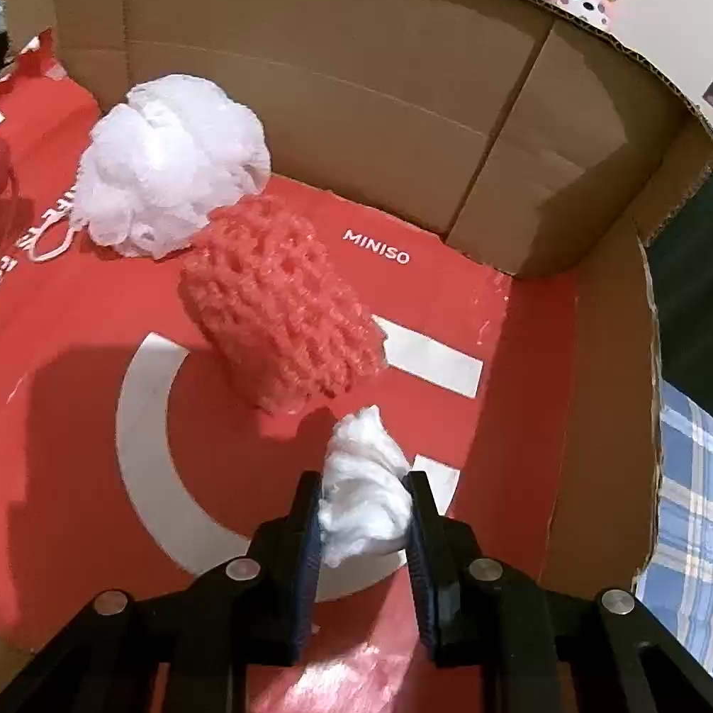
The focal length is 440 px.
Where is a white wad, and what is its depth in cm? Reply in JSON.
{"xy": [367, 492], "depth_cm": 10.3}
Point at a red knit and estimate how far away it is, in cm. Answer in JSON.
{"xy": [286, 318], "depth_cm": 13.3}
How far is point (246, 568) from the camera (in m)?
0.077
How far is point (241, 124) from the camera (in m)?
0.160
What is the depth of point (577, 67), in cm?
12.5
